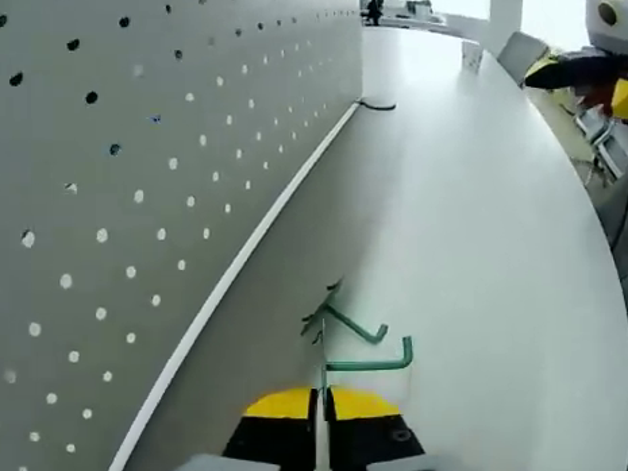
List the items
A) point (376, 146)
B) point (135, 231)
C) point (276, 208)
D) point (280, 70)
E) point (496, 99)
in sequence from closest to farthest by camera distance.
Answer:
point (135, 231), point (280, 70), point (276, 208), point (376, 146), point (496, 99)

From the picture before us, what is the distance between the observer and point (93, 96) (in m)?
0.076

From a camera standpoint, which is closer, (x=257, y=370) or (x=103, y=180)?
(x=103, y=180)

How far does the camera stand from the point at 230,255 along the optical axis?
7.85 inches

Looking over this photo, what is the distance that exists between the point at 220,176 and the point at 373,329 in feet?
0.441

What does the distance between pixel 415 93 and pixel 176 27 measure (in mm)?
457

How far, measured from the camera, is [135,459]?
0.110m

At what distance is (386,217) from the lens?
9.25 inches

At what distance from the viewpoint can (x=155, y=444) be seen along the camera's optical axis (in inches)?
4.71

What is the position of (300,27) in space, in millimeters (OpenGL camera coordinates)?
(-12, 181, -200)

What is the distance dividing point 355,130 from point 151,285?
306mm

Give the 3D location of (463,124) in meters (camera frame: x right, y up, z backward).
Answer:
(0.220, 0.167, -0.359)

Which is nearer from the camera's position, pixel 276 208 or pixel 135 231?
pixel 135 231

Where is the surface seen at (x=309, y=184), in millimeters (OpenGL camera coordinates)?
(-4, 50, -275)

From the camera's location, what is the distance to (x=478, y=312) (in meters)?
0.166

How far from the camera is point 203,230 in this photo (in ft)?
0.544

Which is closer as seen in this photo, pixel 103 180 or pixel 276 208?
pixel 103 180

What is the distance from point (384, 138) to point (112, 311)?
0.327 m

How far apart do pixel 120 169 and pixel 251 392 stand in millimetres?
137

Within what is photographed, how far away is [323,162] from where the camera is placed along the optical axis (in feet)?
0.984

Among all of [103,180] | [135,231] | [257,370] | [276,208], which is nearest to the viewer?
[103,180]

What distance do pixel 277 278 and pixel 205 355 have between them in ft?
0.243

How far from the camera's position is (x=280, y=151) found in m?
0.233
